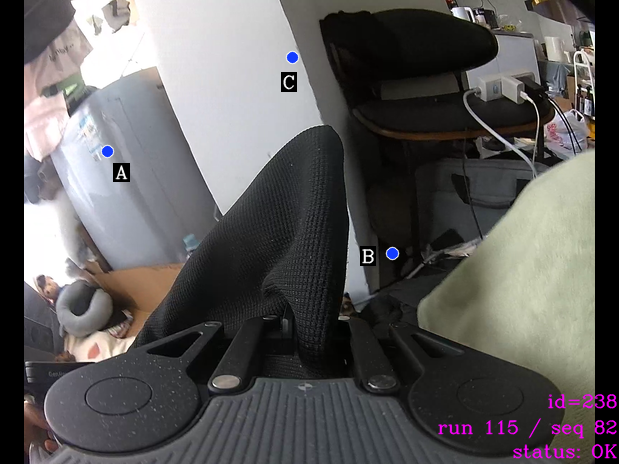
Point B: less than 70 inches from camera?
Yes.
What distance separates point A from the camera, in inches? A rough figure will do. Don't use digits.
Twenty-two inches.
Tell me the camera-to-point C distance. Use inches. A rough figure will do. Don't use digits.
Twelve inches.
